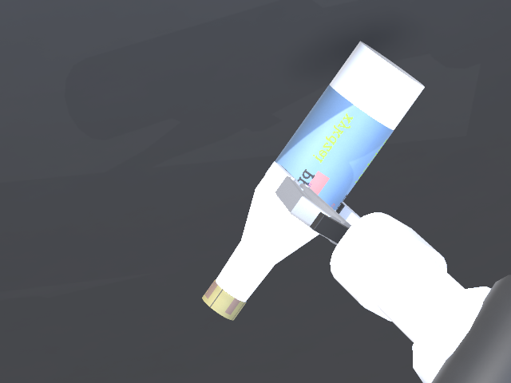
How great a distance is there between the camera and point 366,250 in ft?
4.168

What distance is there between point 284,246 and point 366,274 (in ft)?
0.445

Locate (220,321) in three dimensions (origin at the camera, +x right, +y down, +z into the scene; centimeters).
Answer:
(-3.7, 13.9, 195.0)

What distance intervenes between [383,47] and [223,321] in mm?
603

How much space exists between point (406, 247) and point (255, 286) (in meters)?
0.173

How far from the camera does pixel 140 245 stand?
1.675 metres

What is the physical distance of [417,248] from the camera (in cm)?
127.6

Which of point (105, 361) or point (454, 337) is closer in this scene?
point (454, 337)

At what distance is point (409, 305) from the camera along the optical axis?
1.236m

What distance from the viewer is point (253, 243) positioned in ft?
4.564

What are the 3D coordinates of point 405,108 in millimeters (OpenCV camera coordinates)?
(112, -62, 1375)

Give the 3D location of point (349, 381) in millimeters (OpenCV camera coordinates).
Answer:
(119, 241, 2319)

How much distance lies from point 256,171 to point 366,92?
0.244m

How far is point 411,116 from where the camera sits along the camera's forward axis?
156.2 centimetres

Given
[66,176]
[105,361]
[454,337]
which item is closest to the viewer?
[454,337]

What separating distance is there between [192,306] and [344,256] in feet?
1.996

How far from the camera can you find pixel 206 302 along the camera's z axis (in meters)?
1.405

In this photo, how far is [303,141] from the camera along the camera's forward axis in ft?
4.512

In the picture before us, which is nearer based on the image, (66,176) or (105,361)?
(66,176)

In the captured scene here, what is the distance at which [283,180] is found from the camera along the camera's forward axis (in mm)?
1332

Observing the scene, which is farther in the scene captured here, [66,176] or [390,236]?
[66,176]

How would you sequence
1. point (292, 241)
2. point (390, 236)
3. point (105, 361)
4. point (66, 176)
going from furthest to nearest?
point (105, 361), point (66, 176), point (292, 241), point (390, 236)

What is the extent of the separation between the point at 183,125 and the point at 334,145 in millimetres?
147
